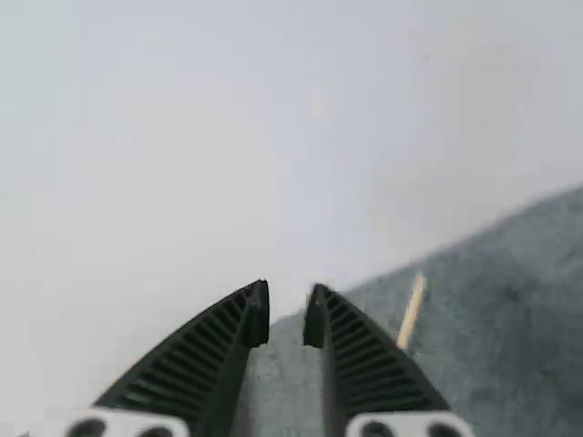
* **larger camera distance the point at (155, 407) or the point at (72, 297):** The point at (72, 297)
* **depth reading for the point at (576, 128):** 9 inches
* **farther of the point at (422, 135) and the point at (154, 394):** The point at (422, 135)
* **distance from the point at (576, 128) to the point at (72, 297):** 14 inches
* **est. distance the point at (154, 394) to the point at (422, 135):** 9 inches
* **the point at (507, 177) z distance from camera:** 10 inches
